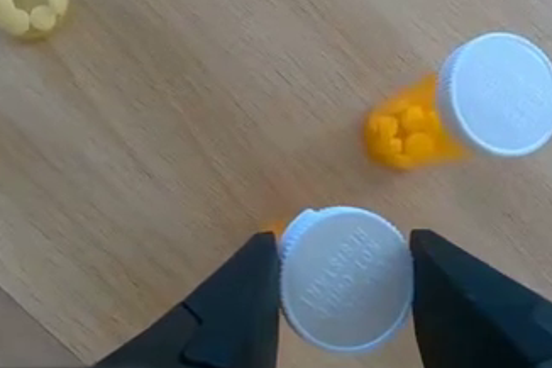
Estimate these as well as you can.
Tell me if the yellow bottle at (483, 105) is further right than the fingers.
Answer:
Yes.
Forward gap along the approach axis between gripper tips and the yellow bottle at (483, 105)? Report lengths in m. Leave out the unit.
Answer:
0.013
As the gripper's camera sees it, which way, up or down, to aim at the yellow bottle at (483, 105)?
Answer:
up
